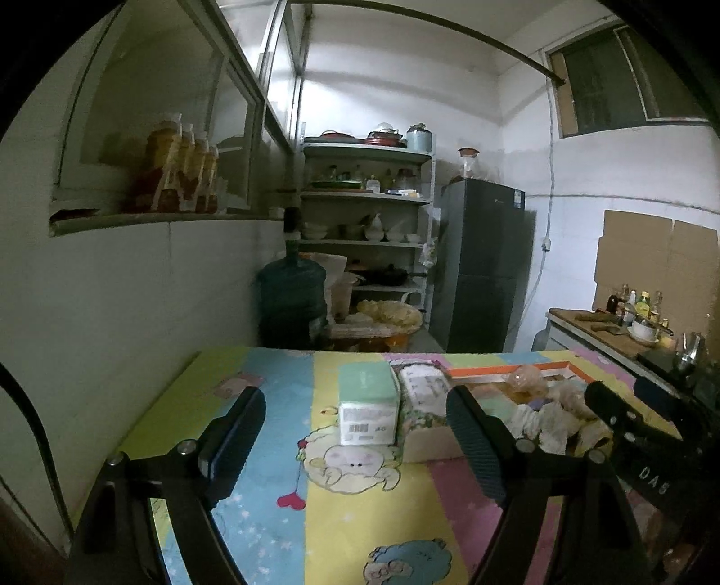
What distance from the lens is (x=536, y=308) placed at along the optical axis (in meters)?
1.940

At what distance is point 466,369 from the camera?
0.413 m

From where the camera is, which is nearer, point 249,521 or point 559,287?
point 249,521

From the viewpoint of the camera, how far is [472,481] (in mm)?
237

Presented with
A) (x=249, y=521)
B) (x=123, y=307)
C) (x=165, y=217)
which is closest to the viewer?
(x=249, y=521)

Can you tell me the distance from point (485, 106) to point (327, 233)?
2.128 meters

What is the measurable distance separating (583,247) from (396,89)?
206.7 cm

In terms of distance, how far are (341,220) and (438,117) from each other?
1.400 meters

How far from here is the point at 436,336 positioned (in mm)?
2312

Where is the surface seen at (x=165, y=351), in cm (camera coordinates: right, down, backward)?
(-32.2, 6.4, -38.0)

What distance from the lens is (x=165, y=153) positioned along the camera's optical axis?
0.308 m

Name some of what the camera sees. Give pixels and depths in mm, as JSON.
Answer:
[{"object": "mint-green box", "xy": [369, 407], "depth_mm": 279}, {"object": "patterned pack", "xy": [423, 396], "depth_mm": 298}]

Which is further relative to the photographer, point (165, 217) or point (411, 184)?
point (411, 184)

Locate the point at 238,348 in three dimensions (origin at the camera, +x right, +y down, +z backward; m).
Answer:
(-0.240, 0.070, -0.517)

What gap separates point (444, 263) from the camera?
215.7 cm

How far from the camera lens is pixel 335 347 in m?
1.110

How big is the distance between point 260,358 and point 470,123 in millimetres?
2788

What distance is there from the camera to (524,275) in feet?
6.734
